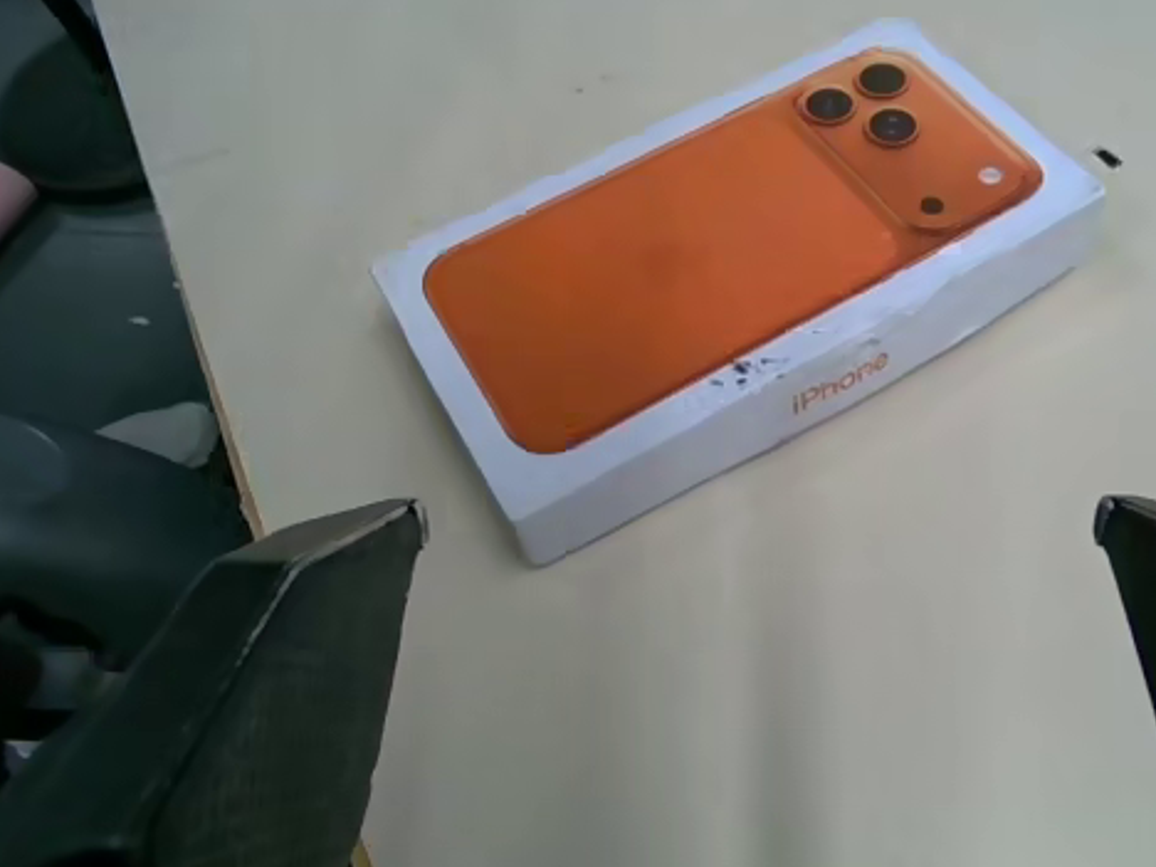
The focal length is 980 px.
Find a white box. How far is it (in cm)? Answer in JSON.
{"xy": [561, 500], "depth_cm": 23.6}
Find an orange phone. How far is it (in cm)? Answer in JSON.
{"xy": [650, 277], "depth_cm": 26.4}
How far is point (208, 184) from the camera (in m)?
0.341
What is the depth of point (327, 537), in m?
0.082
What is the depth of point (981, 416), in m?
0.266
